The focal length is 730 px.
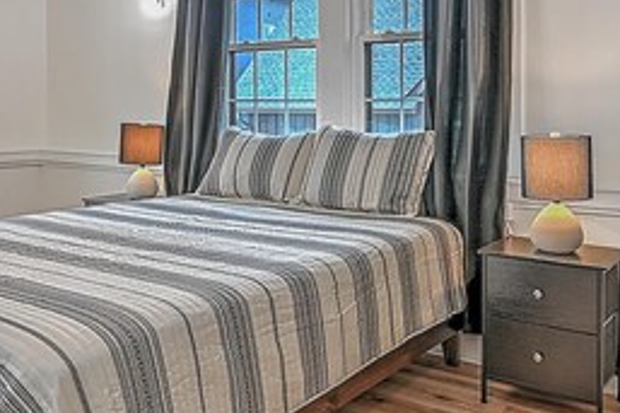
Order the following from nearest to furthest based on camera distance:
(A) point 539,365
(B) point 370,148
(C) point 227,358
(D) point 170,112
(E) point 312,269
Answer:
(C) point 227,358
(E) point 312,269
(A) point 539,365
(B) point 370,148
(D) point 170,112

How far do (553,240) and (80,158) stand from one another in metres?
3.50

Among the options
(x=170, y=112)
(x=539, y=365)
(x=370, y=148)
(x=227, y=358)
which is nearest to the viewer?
(x=227, y=358)

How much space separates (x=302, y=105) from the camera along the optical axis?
411 cm

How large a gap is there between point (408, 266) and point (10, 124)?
355cm

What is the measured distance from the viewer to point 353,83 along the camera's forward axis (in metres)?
3.85

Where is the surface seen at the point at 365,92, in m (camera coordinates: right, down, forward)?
(0.29, -0.61, 3.83)

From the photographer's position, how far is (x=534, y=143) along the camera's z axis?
2871 mm

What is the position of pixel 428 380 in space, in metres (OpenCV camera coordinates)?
(0.51, 0.74, 3.31)

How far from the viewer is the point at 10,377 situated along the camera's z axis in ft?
5.37

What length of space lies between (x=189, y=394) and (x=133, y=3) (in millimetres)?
3469

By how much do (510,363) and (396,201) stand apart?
0.81 m

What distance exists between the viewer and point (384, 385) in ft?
10.6

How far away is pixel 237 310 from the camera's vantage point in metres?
2.08

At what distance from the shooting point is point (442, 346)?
3.52 m

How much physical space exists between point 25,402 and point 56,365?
0.31ft

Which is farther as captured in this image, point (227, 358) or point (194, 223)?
point (194, 223)

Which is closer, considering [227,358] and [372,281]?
[227,358]

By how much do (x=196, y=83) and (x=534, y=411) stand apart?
249cm

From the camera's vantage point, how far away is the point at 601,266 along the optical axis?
108 inches

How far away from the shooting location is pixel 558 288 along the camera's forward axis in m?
2.84

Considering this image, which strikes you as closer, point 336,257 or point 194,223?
point 336,257

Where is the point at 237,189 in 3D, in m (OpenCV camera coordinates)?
(-0.37, -0.10, 3.72)
